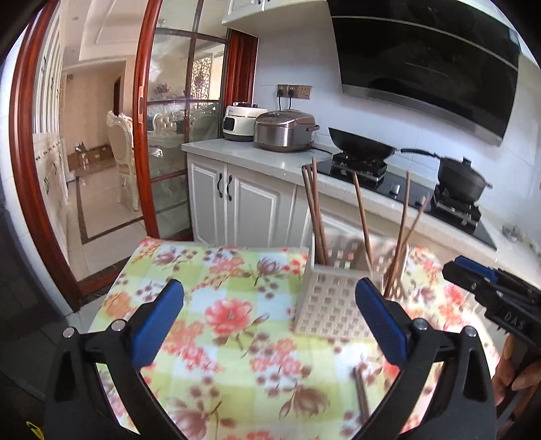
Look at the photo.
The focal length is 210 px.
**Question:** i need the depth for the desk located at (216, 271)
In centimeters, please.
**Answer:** I'd say 39.2 cm.

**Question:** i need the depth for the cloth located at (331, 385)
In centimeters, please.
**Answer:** I'd say 21.1 cm.

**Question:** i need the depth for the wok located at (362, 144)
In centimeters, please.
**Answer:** I'd say 68.7 cm.

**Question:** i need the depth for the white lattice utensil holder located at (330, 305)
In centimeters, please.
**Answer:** I'd say 23.6 cm.

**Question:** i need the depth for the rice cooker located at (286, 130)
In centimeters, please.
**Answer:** I'd say 92.0 cm.

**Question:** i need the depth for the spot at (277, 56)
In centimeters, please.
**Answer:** I'd say 111.1 cm.

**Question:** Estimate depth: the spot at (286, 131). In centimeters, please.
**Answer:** I'd estimate 92.0 cm.

